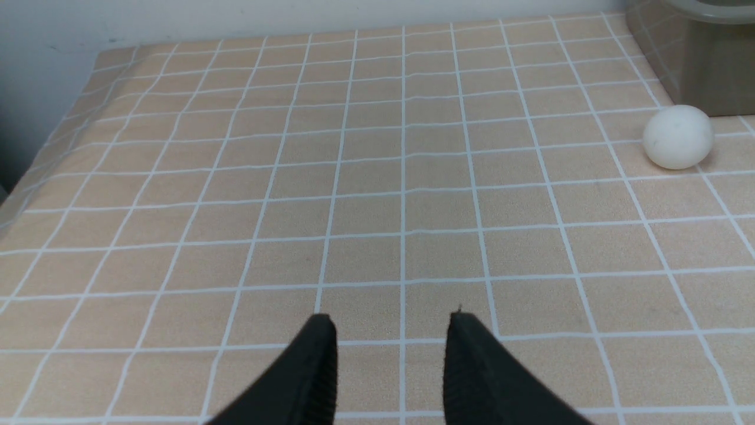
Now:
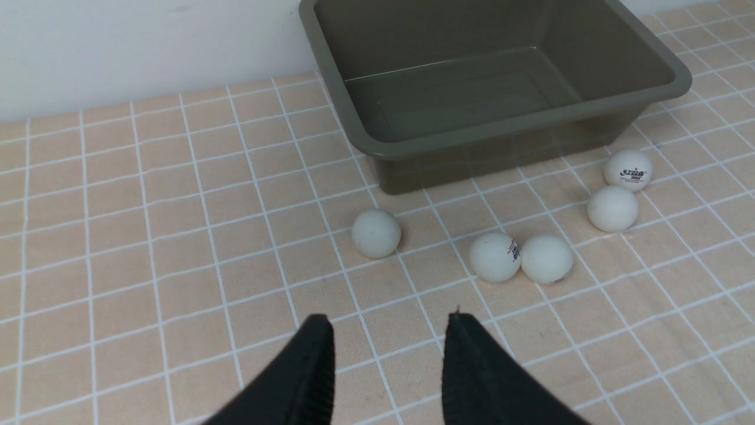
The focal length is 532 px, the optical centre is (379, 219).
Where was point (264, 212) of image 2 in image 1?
[527, 117]
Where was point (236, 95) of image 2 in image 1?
[507, 25]
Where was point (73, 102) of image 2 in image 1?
[351, 23]
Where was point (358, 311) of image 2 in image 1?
[643, 220]
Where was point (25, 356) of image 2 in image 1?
[269, 195]
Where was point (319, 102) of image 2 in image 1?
[601, 34]
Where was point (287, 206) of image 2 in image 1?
[555, 114]
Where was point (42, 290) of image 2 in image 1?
[296, 149]
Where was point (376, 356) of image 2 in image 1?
[668, 269]
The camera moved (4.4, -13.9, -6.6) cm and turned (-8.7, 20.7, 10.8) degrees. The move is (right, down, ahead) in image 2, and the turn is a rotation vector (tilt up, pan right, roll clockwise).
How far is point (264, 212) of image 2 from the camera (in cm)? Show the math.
Same point in image 1: (527, 117)
Lens distortion: small
With the camera's turn undone = (527, 117) rotated by (8.7, -20.7, -10.8) degrees = (304, 25)
Shift in y = 25 - 212 = -187 px
Pixels from centre = 25 - 219 = -194 px
Depth = (focal length * move down - pixels from centre * move ahead) / shift = (532 * (-13.9) - (-194) * (-6.6)) / (-187) = (-7394.8 - 1280.4) / (-187) = -8675.2 / (-187) = 46.4 cm
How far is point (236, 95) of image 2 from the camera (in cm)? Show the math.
Same point in image 1: (507, 25)
Lens distortion: small
With the camera's turn undone = (507, 25) rotated by (8.7, -20.7, -10.8) degrees = (266, -74)
Shift in y = -74 - 95 = -169 px
Pixels from centre = -74 - 219 = -293 px
Depth = (focal length * move down - pixels from centre * move ahead) / shift = (532 * (-13.9) - (-293) * (-6.6)) / (-169) = (-7394.8 - 1933.8) / (-169) = -9328.6 / (-169) = 55.2 cm
